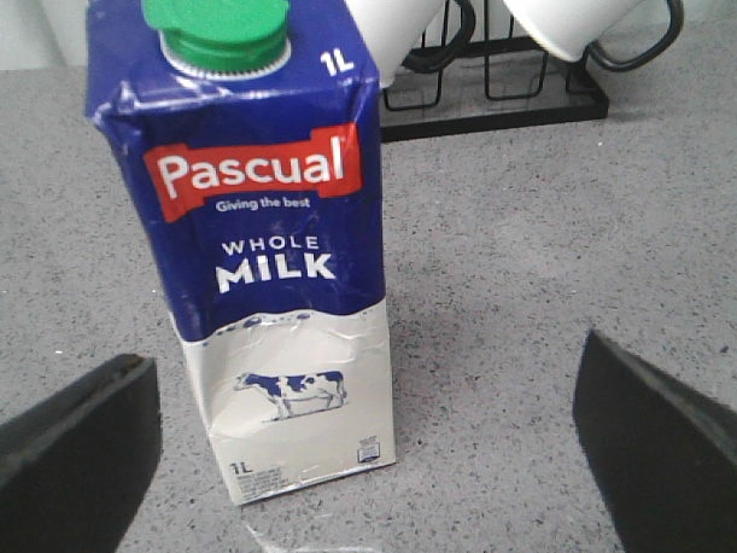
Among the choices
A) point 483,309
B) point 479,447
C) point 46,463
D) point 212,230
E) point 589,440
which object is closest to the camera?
point 46,463

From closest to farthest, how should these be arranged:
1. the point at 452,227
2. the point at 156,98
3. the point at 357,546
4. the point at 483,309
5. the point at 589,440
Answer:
the point at 589,440
the point at 156,98
the point at 357,546
the point at 483,309
the point at 452,227

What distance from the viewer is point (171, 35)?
5.56 inches

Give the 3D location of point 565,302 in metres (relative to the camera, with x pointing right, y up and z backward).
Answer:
(0.112, -0.015, -0.339)

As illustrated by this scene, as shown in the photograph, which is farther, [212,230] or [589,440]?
[212,230]

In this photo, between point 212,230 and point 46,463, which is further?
point 212,230

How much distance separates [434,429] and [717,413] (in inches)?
8.72

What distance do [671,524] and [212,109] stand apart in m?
0.125

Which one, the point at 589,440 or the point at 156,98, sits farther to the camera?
the point at 156,98

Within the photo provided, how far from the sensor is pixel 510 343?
12.67 inches

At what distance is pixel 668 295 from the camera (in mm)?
337

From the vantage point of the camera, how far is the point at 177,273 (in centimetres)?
17.1

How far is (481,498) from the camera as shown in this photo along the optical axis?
26.5 centimetres

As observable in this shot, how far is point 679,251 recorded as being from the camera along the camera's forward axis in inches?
14.20

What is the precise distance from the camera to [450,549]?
0.250 m

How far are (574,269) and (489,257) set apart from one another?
5.1 cm

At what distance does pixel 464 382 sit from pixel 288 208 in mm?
173

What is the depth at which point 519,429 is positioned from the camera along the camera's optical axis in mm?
286

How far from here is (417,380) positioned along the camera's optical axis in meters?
0.309

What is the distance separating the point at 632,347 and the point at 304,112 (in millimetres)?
239

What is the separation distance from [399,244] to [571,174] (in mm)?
140

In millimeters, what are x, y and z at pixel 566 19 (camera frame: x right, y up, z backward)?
(130, 169, -387)

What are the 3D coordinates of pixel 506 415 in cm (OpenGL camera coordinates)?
(6.7, -6.8, -29.1)
